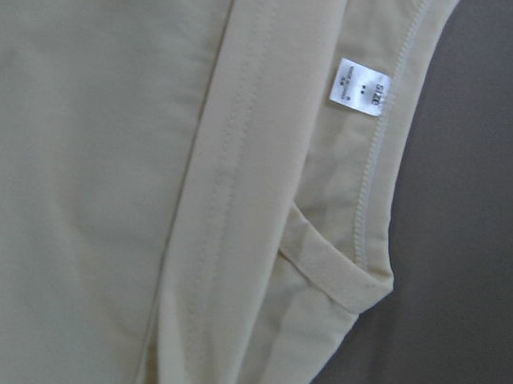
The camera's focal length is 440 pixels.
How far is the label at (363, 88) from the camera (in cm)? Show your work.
Actual size ≈ 2.5 cm
Edges: (335, 78), (385, 96)
Apparent size = √((385 − 335)² + (96 − 78)²) = 53 px
Distance = focal length × actual size ÷ apparent size = 440 × 2.5 ÷ 53 = 20.8 cm
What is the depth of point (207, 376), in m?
0.183
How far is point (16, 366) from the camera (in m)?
0.175
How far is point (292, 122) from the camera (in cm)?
19.1
